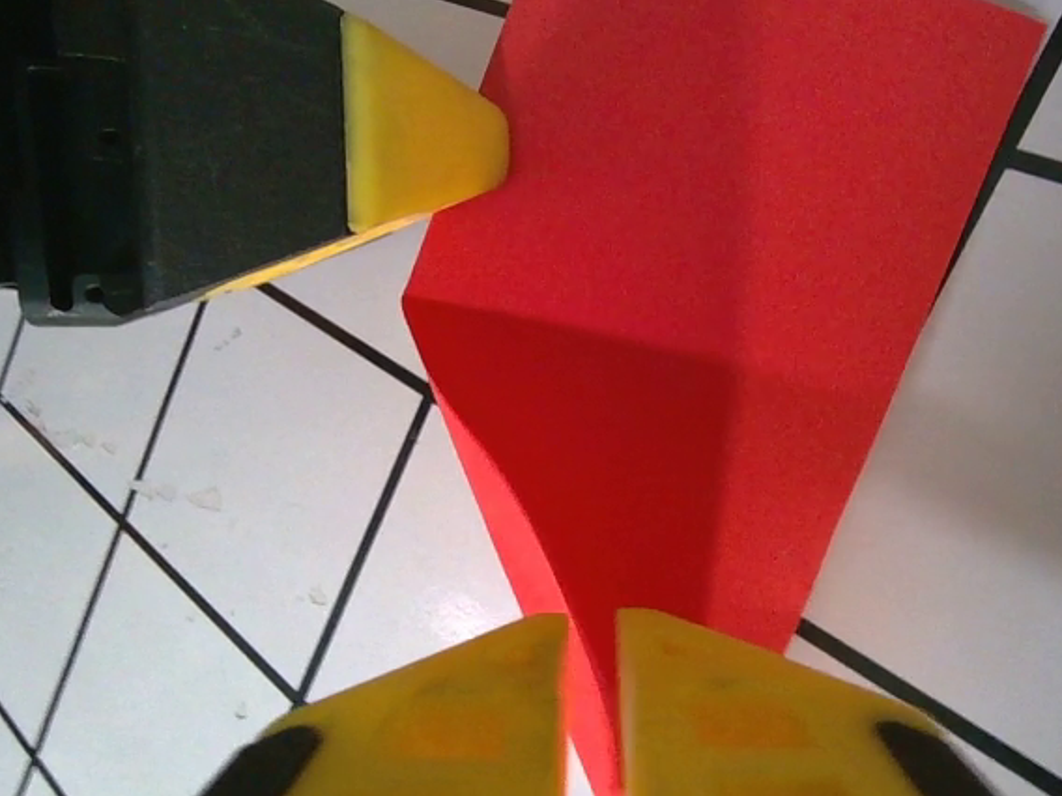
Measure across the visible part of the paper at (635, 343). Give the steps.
Actual size ≈ 10.6 cm
Opposite edges: (417, 256), (874, 439)
Apparent size = √((874 − 417)² + (439 − 256)²) = 492 px
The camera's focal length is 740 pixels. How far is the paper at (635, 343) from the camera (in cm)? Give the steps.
Distance = focal length × actual size / apparent size = 740 × 10.6 / 492 = 15.9 cm
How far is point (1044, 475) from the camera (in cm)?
13.3
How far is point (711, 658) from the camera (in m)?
0.076
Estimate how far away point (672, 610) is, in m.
0.149
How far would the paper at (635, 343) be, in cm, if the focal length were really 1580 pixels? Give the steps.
Distance = focal length × actual size / apparent size = 1580 × 10.6 / 492 = 34.0 cm
